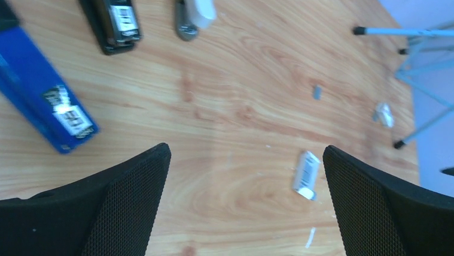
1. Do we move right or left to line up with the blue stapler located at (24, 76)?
left
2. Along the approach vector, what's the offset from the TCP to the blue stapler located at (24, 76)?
0.036 m or so.
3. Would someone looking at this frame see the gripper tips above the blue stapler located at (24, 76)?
No.
